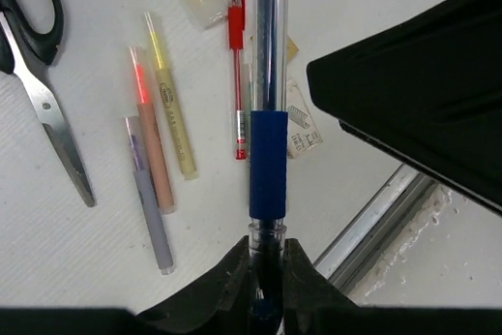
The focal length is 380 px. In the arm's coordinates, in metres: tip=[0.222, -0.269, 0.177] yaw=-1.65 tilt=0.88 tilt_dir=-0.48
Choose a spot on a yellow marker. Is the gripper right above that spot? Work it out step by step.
Yellow marker: at (162, 69)
Where the gripper would land: (188, 204)
Offset right in the picture ≈ -0.019 m
Offset up in the picture ≈ 0.097 m
Picture right, in the arm's axes = (cos(yaw), sin(yaw)) = (cos(-1.65), sin(-1.65)) = (-0.079, -0.997)
Picture up, in the arm's axes = (-sin(yaw), cos(yaw)) = (0.997, -0.079)
Move = offset right · picture right + offset up · picture up = -0.019 · (-0.079, -0.997) + 0.097 · (0.997, -0.079) = (0.098, 0.011) m
Goal = tip + move = (0.222, -0.269) + (0.098, 0.011) = (0.320, -0.258) m
Distance to move = √(0.098² + 0.011²) = 0.099 m
Lined up (within 0.02 m)? 0.099 ≥ 0.02, so no
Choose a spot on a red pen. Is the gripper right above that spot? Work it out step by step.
Red pen: at (238, 15)
Where the gripper would land: (188, 204)
Offset right in the picture ≈ 0.035 m
Offset up in the picture ≈ 0.140 m
Picture right, in the arm's axes = (cos(yaw), sin(yaw)) = (cos(-1.65), sin(-1.65)) = (-0.079, -0.997)
Picture up, in the arm's axes = (-sin(yaw), cos(yaw)) = (0.997, -0.079)
Move = offset right · picture right + offset up · picture up = 0.035 · (-0.079, -0.997) + 0.140 · (0.997, -0.079) = (0.137, -0.046) m
Goal = tip + move = (0.222, -0.269) + (0.137, -0.046) = (0.359, -0.315) m
Distance to move = √(0.137² + (-0.046)²) = 0.145 m
Lined up (within 0.02 m)? 0.145 ≥ 0.02, so no
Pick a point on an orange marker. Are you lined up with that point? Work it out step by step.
Orange marker: at (143, 95)
Where the gripper would land: (188, 204)
Offset right in the picture ≈ -0.032 m
Offset up in the picture ≈ 0.079 m
Picture right, in the arm's axes = (cos(yaw), sin(yaw)) = (cos(-1.65), sin(-1.65)) = (-0.079, -0.997)
Picture up, in the arm's axes = (-sin(yaw), cos(yaw)) = (0.997, -0.079)
Move = offset right · picture right + offset up · picture up = -0.032 · (-0.079, -0.997) + 0.079 · (0.997, -0.079) = (0.081, 0.026) m
Goal = tip + move = (0.222, -0.269) + (0.081, 0.026) = (0.303, -0.243) m
Distance to move = √(0.081² + 0.026²) = 0.085 m
Lined up (within 0.02 m)? 0.085 ≥ 0.02, so no
